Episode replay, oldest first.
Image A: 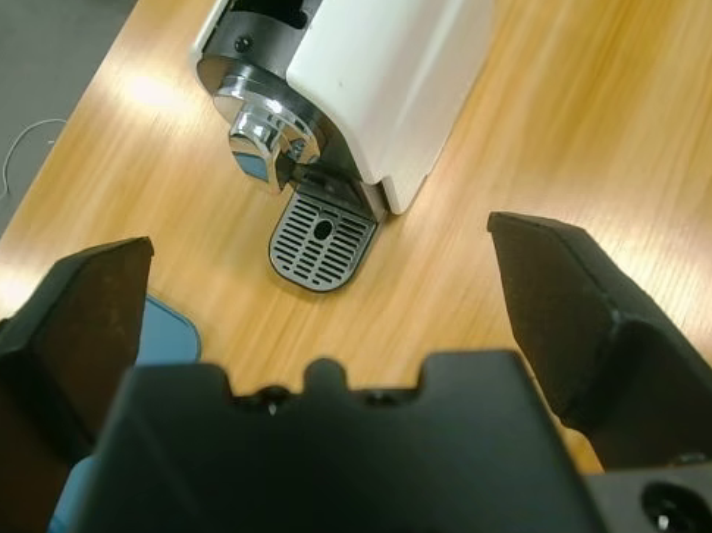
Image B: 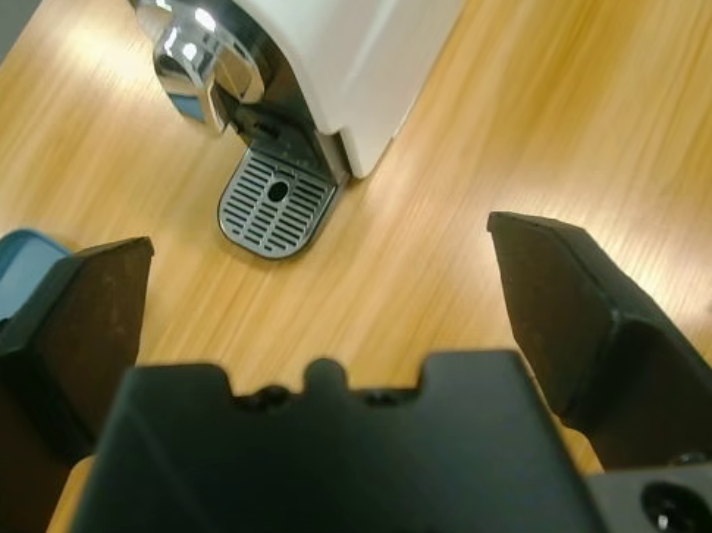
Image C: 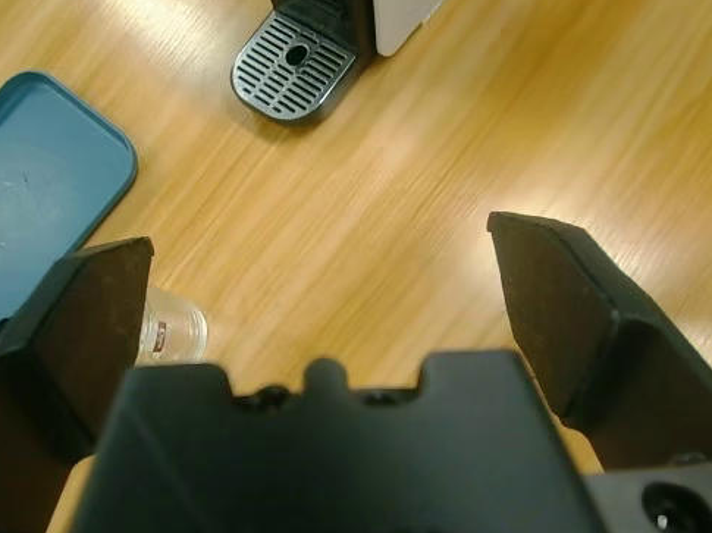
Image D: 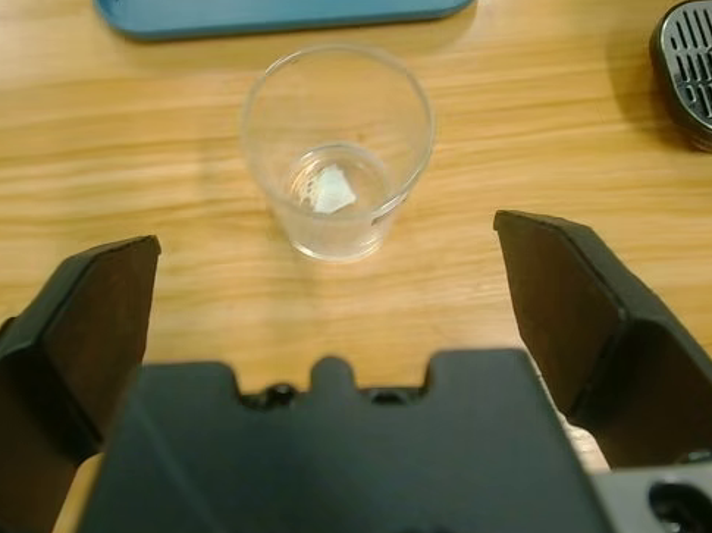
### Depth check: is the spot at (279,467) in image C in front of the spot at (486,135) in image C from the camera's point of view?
yes

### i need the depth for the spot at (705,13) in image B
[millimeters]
about 352 mm

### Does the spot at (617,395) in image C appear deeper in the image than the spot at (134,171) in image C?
no

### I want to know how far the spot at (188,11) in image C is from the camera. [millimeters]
about 381 mm

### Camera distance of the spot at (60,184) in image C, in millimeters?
about 353 mm

